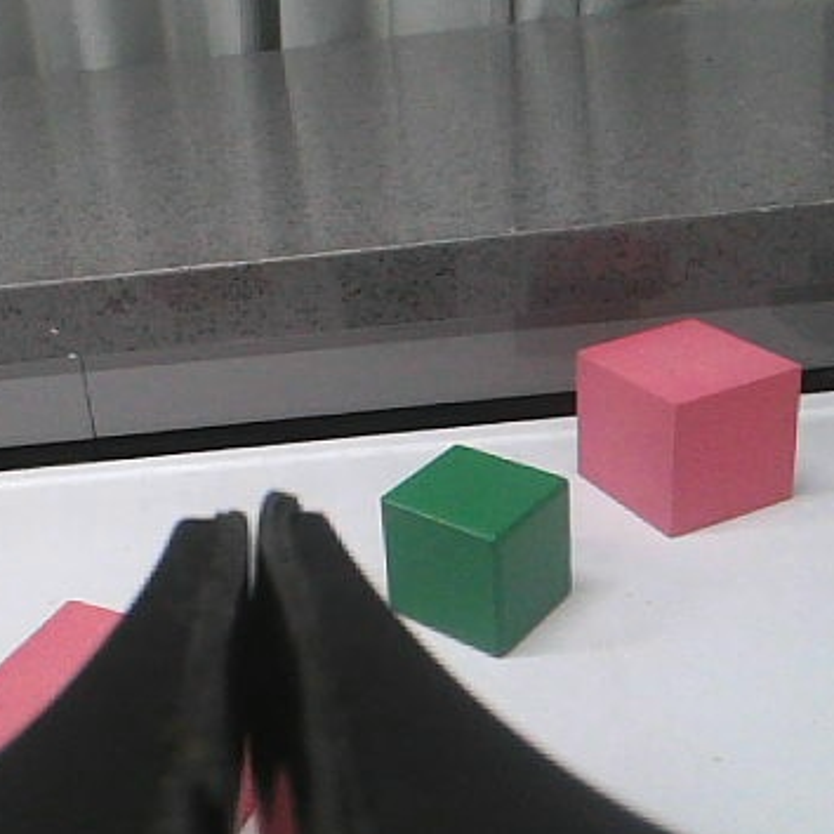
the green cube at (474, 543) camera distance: 39 centimetres.
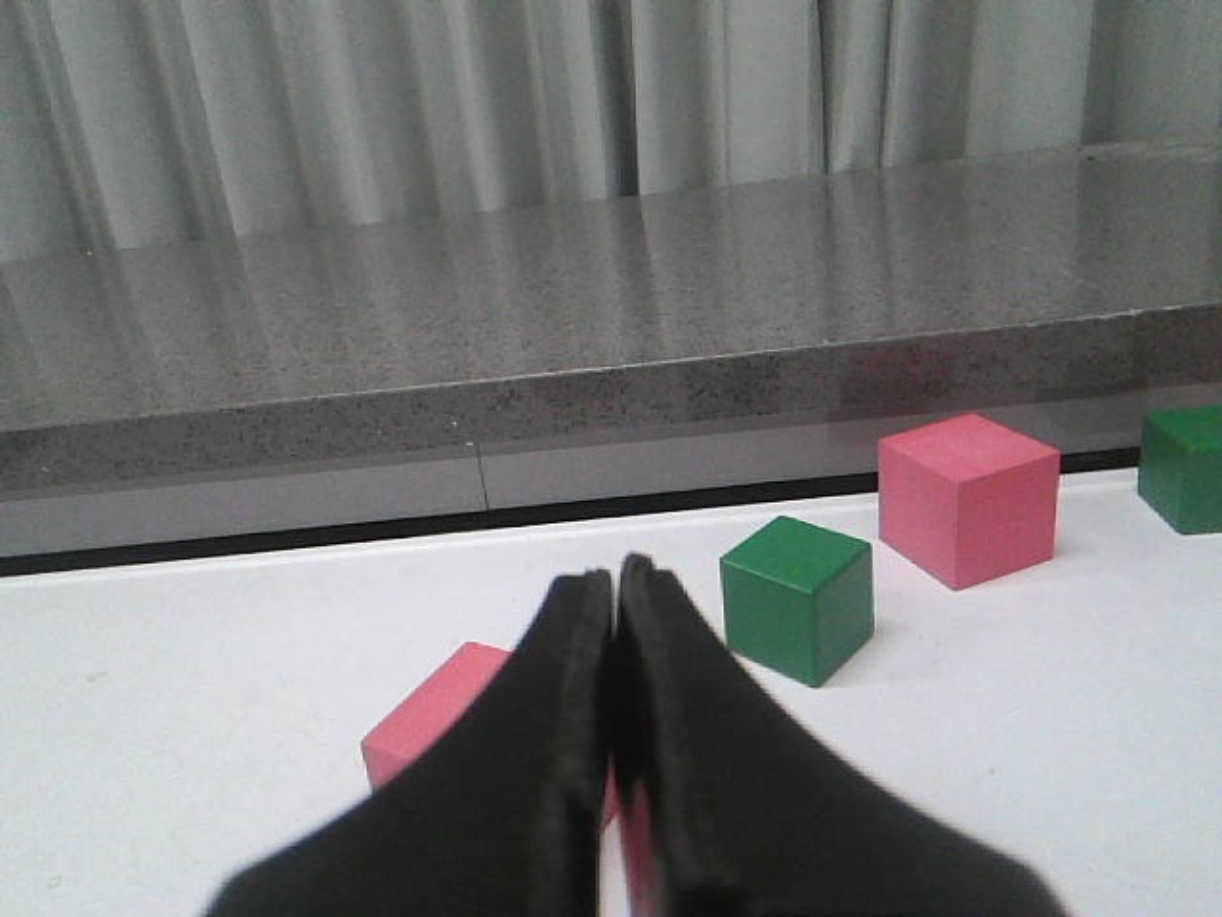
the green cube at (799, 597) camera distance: 39 centimetres.
